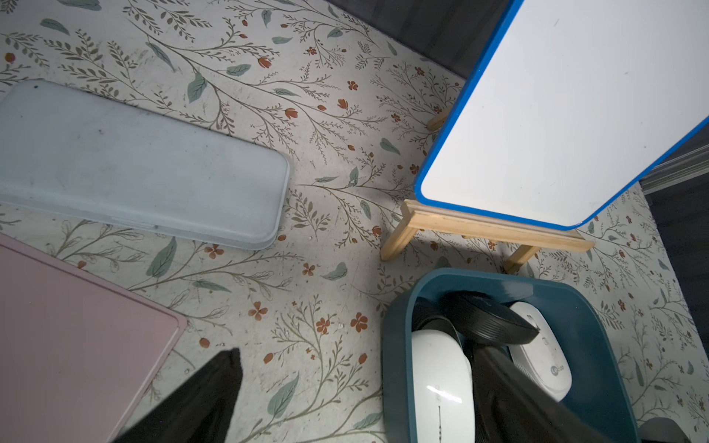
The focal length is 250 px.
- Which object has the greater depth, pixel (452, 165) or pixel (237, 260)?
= pixel (237, 260)
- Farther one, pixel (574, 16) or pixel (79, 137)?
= pixel (79, 137)
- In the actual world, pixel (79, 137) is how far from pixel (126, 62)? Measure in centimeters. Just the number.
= 11.2
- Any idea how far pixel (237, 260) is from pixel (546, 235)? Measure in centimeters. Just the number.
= 29.1
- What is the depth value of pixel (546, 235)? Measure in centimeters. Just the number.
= 24.1
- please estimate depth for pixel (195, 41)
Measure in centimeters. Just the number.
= 28.3
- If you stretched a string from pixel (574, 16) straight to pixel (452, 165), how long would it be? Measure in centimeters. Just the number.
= 9.6
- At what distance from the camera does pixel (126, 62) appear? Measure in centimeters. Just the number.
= 24.6
